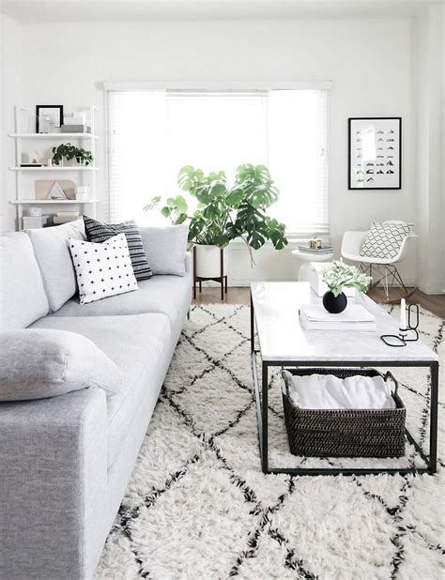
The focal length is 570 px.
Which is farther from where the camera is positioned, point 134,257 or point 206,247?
point 206,247

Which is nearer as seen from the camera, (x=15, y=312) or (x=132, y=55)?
(x=15, y=312)

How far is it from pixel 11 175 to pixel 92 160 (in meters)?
0.85

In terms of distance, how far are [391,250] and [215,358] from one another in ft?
8.90

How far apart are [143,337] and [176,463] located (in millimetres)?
526

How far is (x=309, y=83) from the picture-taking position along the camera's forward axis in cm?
596

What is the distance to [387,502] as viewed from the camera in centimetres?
184

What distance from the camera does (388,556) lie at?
1.57 meters

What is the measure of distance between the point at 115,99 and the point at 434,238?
3615mm

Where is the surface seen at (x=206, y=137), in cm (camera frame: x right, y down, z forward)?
(-18, -164, 610)

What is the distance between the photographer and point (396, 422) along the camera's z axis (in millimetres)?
2119

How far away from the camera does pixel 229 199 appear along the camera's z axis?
17.8ft

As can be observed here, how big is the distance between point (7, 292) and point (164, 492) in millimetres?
1054

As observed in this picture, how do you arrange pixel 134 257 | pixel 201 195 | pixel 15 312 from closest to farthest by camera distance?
pixel 15 312 → pixel 134 257 → pixel 201 195

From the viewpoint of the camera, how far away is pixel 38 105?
6.03 metres

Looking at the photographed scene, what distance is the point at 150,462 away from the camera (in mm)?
2125

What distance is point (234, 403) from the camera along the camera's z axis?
8.93 feet

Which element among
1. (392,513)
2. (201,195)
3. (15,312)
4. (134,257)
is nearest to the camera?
(392,513)

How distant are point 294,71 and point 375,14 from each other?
97cm

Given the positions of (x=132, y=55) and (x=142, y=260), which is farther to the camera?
(x=132, y=55)

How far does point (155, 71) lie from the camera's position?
6.00 metres

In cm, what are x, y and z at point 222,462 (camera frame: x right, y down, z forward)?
(0, 64, 212)

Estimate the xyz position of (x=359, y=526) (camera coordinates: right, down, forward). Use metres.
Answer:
(0.41, 0.71, 1.71)
